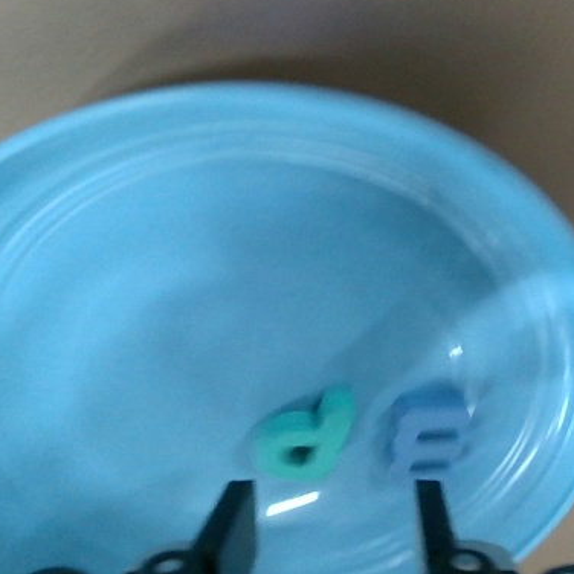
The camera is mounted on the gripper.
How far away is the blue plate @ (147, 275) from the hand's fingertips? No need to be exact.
It's 8 centimetres.
